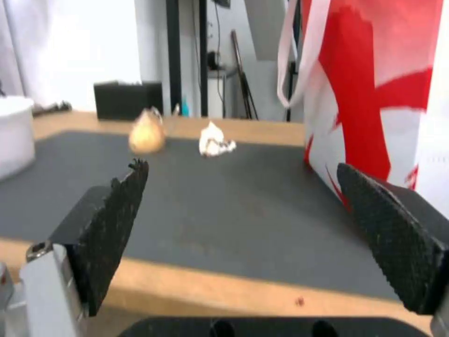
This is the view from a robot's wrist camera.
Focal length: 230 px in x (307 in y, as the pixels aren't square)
Which is nearer to us in this shot, the light-wood table at x=224, y=286 or the black tissue box at x=126, y=100? Answer: The light-wood table.
Which is nearer to us in this shot, the crumpled white tissue at x=214, y=141 or the dark grey mat at x=224, y=206? Answer: The dark grey mat.
Tell me if the crumpled white tissue at x=214, y=141 would slide into a 0.11 m opening without touching the sides. Answer: Yes.
